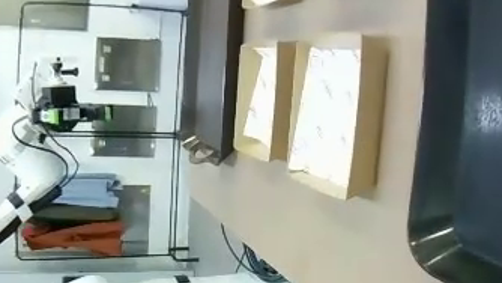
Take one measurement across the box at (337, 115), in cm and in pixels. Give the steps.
Actual span ≈ 14.8 cm
Endpoints: (331, 196), (343, 35)
Span in pixels = √((343 − 331)² + (196 − 35)²) = 161 px
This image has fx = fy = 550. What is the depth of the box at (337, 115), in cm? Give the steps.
Distance from the camera = focal length × actual span ÷ span in pixels = 550 × 14.8 ÷ 161 = 50.6 cm
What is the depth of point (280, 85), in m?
0.605
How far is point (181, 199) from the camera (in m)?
4.301
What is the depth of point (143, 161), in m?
4.178
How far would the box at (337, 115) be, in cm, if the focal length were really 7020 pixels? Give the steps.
Distance from the camera = focal length × actual span ÷ span in pixels = 7020 × 14.8 ÷ 161 = 645.3 cm
